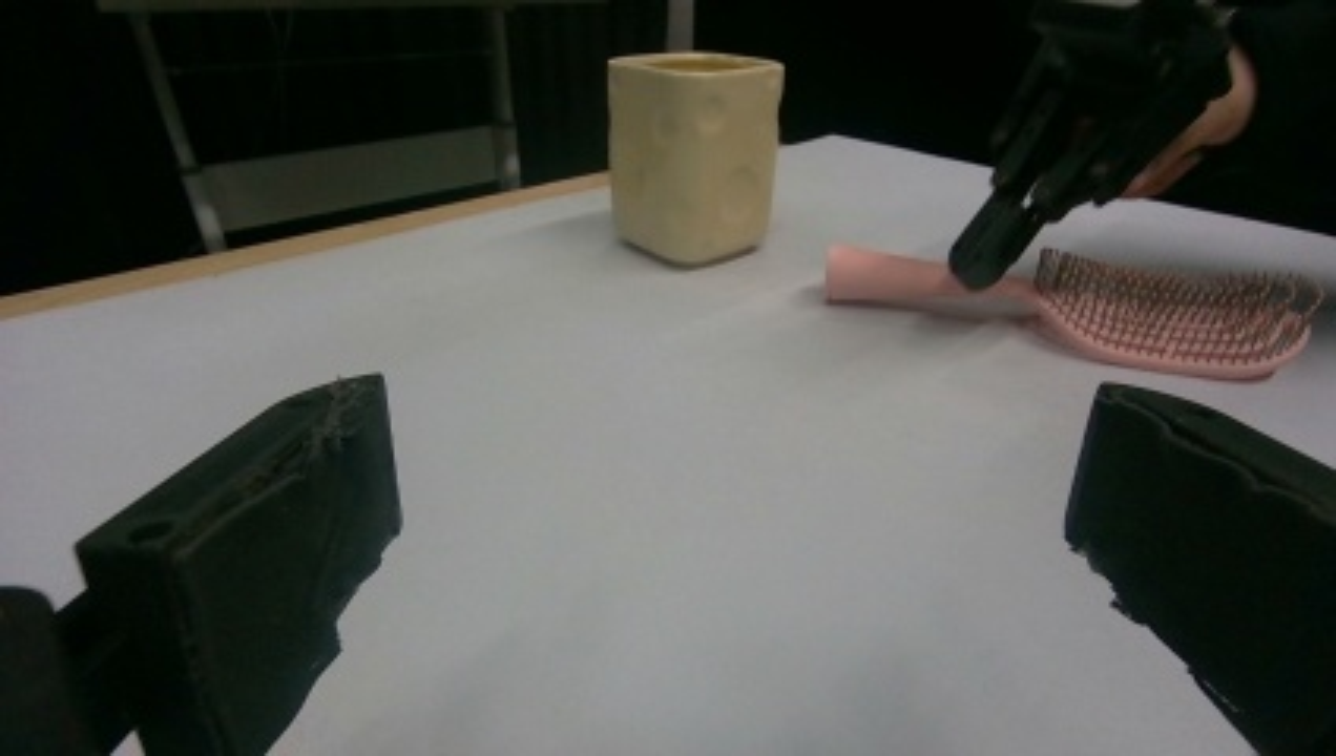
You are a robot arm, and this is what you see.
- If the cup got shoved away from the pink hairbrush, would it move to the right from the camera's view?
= no
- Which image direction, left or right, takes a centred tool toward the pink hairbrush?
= right
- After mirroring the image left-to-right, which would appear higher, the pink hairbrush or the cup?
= the cup
